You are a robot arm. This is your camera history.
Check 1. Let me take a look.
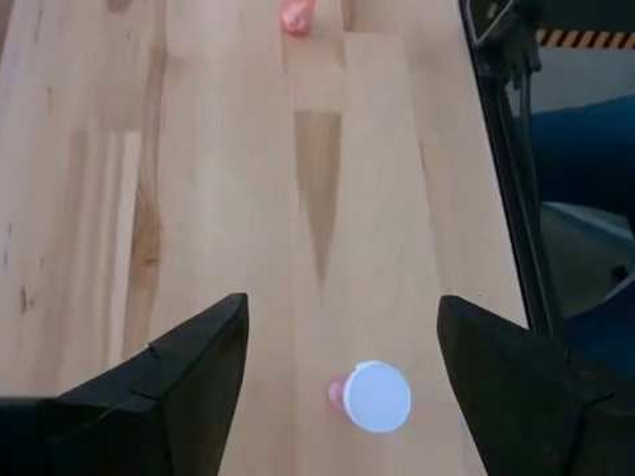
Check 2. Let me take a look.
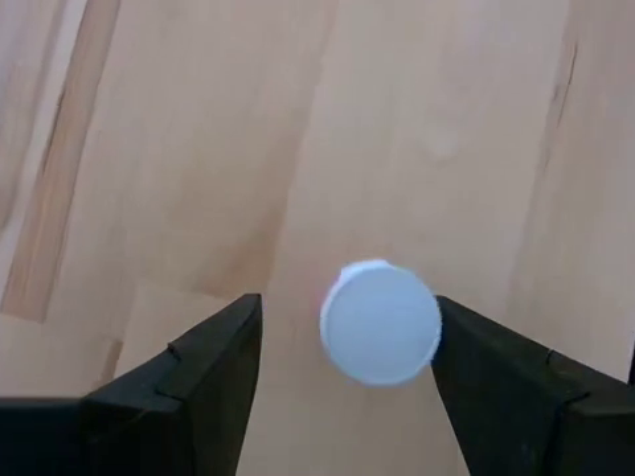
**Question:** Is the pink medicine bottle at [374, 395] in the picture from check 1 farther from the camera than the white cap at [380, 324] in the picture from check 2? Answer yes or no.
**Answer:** yes

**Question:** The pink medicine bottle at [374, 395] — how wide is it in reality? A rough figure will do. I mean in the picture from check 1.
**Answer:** 3cm

